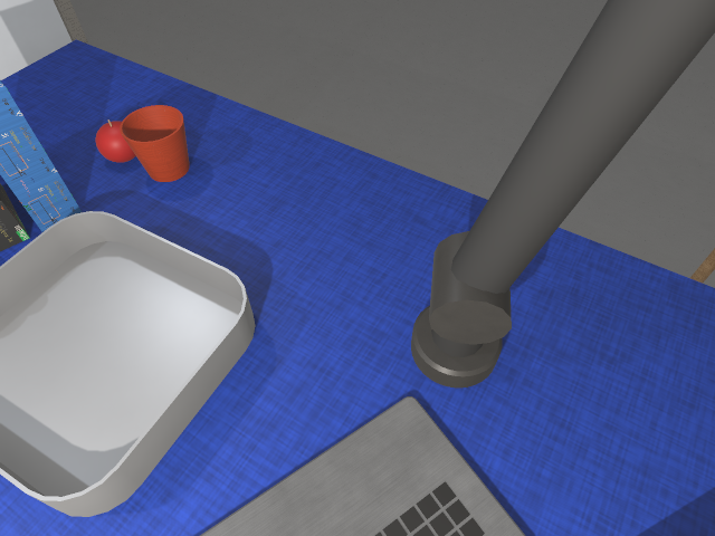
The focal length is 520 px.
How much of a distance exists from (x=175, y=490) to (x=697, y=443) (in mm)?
519

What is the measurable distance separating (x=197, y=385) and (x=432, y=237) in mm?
353

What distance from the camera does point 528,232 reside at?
38.3 cm

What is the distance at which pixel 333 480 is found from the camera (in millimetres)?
488

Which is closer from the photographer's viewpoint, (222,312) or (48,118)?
(222,312)

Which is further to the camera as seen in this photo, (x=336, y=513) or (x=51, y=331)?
(x=51, y=331)

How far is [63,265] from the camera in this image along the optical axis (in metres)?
0.66

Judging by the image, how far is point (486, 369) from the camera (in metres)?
0.54

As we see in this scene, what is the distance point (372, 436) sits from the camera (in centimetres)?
51.4

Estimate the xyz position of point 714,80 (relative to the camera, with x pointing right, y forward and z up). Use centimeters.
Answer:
(154.5, 223.2, 81.0)

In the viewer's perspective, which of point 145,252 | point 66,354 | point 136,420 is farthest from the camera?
point 145,252

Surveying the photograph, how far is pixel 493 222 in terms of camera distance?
0.40 meters

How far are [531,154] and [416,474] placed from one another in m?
0.31

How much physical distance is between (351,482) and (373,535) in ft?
0.16

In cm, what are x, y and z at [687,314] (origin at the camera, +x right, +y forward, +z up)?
(39.3, 61.4, -5.5)

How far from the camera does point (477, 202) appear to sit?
2.403 ft

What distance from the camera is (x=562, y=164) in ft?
1.09
